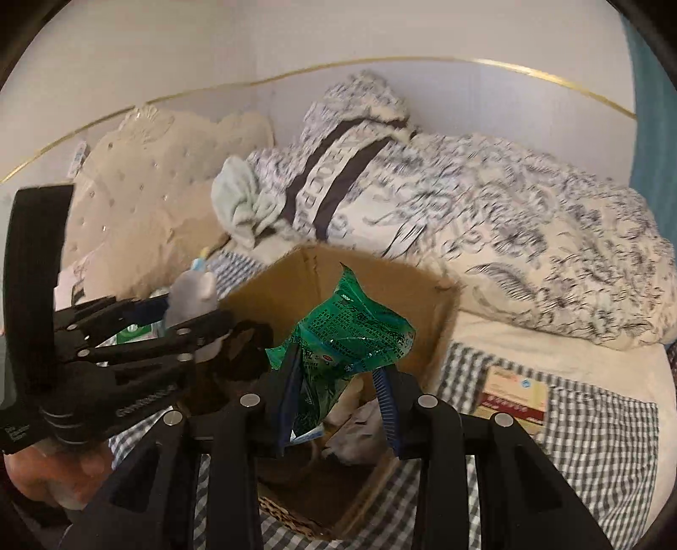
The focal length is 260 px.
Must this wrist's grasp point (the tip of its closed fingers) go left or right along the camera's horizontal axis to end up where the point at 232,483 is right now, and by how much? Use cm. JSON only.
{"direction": "left", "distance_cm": 2.6}

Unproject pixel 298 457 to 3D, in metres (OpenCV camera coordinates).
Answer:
(-0.042, 0.188, 0.237)

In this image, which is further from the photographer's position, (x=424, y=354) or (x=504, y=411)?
(x=424, y=354)

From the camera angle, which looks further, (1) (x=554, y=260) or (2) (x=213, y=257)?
(2) (x=213, y=257)

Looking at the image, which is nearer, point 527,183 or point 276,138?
point 527,183

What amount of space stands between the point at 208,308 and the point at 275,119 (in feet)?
5.493

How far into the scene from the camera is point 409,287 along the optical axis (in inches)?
12.12

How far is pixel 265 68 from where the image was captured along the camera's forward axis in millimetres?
1195

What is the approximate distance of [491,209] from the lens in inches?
15.41

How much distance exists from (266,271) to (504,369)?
0.352m

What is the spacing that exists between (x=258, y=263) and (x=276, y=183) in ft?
0.624

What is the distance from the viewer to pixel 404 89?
88.8 centimetres

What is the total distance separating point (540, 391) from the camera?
0.257m

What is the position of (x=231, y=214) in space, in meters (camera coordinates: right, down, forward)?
(-0.281, -0.185, 0.632)

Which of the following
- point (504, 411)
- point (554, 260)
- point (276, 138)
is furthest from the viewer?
point (276, 138)

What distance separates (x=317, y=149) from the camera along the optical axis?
50.5cm

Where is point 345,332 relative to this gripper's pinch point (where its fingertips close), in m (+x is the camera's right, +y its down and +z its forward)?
(0.002, -0.016, -0.019)

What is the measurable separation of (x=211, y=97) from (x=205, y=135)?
0.291 meters

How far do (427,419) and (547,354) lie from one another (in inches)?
16.84

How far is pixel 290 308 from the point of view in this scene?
14.82 inches

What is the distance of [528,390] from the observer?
0.264 meters

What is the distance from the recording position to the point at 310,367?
0.370ft

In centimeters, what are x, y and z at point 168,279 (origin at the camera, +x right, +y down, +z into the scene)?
(-39.5, -1.1, 51.9)

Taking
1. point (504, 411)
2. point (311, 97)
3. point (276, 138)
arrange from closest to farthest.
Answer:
1. point (504, 411)
2. point (311, 97)
3. point (276, 138)

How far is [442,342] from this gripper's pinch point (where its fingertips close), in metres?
0.120

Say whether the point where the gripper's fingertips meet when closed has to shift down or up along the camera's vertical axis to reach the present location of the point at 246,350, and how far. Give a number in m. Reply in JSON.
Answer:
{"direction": "down", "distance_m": 0.037}

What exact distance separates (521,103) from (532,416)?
3.470 feet
